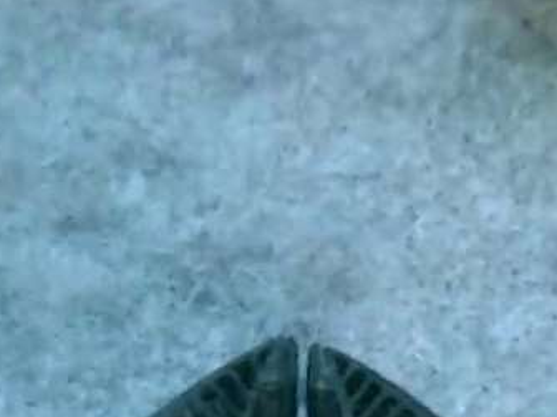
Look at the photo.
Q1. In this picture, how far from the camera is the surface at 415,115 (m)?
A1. 0.14 m

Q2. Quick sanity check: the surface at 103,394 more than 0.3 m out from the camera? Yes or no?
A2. no

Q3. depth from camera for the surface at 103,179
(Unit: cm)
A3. 15 cm

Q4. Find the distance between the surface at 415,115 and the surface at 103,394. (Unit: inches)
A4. 3 in

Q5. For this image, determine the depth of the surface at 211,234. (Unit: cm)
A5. 14 cm

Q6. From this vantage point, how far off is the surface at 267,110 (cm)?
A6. 15 cm

